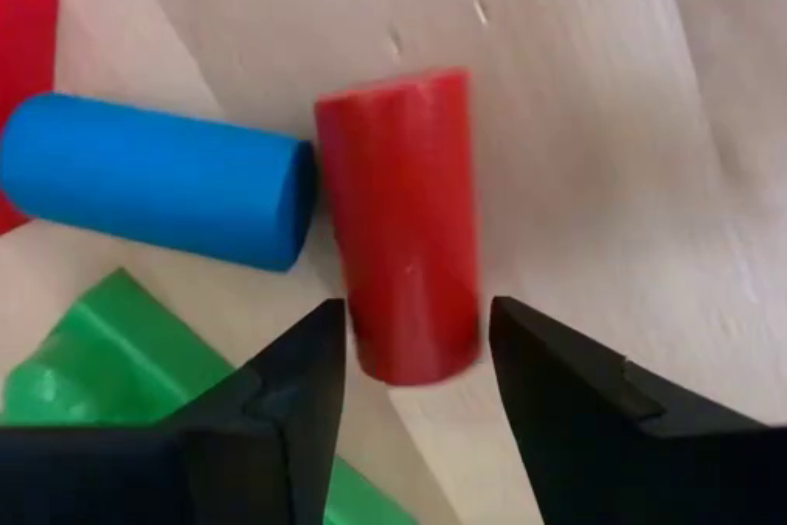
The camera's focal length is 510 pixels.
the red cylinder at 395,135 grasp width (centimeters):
2.8
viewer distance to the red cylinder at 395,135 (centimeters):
8.8
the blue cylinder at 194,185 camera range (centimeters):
9.8
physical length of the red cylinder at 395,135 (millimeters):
59
